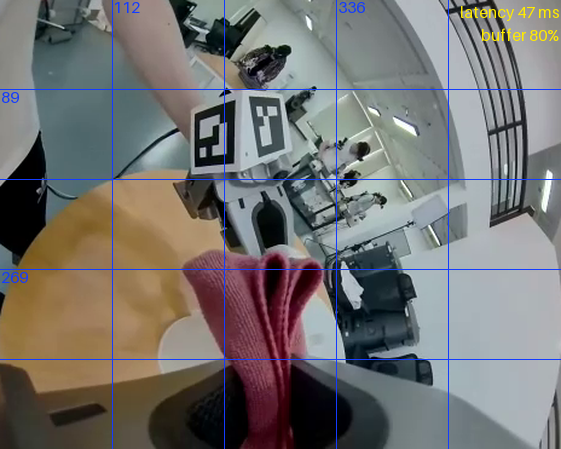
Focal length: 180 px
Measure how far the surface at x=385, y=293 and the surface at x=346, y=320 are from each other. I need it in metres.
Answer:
roughly 0.6 m
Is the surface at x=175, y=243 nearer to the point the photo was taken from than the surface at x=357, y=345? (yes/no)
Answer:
yes
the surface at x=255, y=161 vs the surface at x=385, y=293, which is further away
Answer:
the surface at x=385, y=293
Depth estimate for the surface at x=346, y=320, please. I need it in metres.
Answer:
roughly 2.1 m
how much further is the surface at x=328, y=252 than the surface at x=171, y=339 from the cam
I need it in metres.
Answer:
roughly 2.8 m
